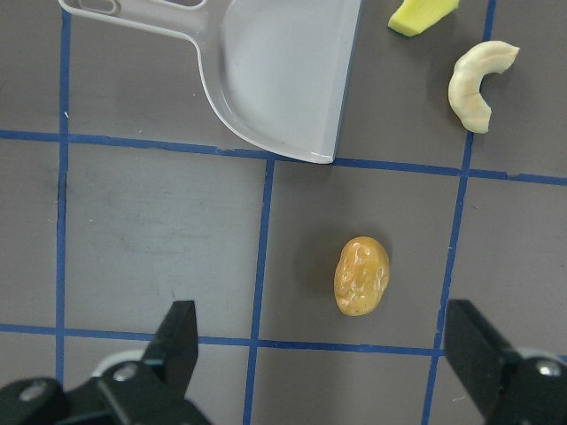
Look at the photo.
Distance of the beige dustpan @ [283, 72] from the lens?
About 473 millimetres
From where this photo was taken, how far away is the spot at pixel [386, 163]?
About 502 millimetres
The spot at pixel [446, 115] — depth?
About 498 millimetres
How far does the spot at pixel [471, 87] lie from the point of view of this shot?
About 465 millimetres
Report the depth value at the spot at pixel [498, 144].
About 507 millimetres
